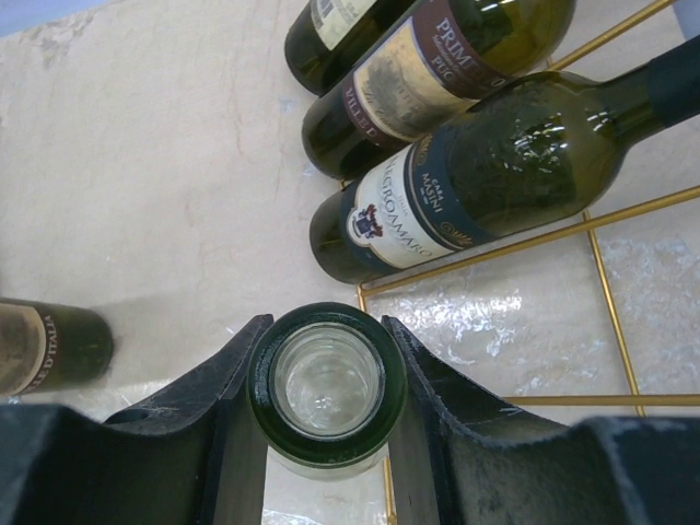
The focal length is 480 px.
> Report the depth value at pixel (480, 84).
0.270 m.
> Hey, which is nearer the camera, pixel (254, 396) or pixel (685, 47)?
Pixel (254, 396).
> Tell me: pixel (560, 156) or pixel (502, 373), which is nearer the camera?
Pixel (560, 156).
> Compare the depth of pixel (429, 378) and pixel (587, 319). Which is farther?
Pixel (587, 319).
